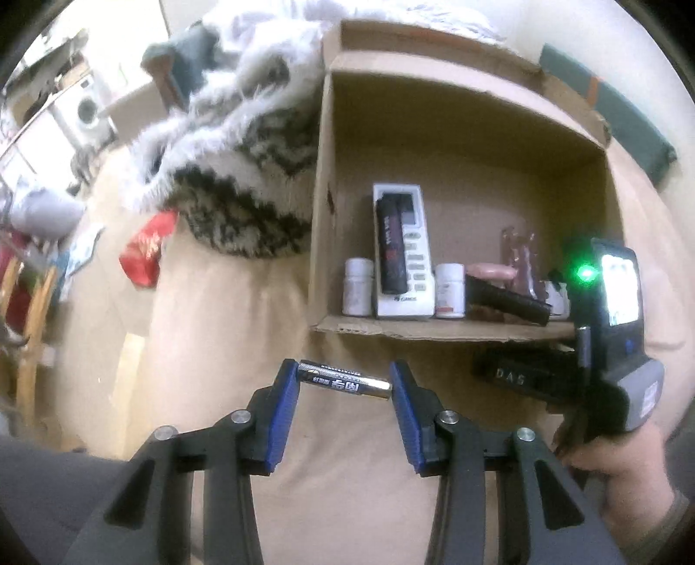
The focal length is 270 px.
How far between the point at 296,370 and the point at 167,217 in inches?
40.02

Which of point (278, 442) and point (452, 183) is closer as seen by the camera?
point (278, 442)

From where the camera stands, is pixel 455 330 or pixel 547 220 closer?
pixel 455 330

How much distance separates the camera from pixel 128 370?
52.1 cm

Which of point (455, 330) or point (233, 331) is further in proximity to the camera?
point (233, 331)

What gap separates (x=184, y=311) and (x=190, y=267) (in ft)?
0.18

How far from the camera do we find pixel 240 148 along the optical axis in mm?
214

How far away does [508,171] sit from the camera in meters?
0.24

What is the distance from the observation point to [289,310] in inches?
9.23

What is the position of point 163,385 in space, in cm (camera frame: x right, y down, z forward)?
(-17.6, 8.7, 20.5)

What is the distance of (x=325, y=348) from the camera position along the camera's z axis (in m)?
0.22

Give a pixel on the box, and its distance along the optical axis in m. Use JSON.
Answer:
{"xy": [469, 143], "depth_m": 0.218}

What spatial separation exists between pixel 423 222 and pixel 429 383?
13.7 cm

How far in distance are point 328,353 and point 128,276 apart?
975mm

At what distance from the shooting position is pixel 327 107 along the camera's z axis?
146 millimetres

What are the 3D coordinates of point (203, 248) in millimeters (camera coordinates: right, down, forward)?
(-159, -52, 269)

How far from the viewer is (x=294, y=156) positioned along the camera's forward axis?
214mm

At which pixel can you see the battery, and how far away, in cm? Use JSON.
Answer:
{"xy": [345, 380], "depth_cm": 11.2}

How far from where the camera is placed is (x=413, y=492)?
0.17 m
